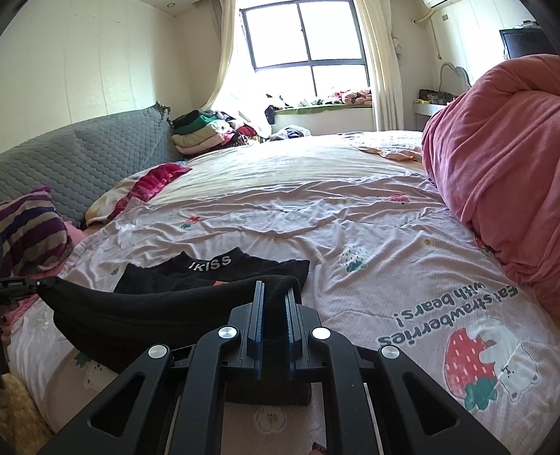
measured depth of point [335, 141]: 134.4 cm.
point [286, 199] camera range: 65.7 cm.
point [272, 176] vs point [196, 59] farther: Point [196, 59].
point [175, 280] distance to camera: 39.7 cm.
